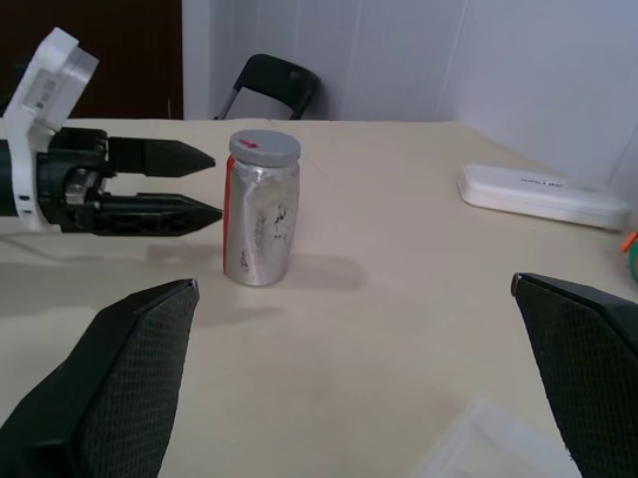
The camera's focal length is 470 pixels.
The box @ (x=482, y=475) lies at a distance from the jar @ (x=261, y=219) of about 0.199m.
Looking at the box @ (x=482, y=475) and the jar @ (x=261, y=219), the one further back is the jar.
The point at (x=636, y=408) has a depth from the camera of 0.064m.
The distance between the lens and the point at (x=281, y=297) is 0.345m.
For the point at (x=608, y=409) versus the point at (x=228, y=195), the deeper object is the point at (x=228, y=195).
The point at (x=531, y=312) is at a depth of 0.095m.
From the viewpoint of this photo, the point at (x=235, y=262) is 0.334m away.
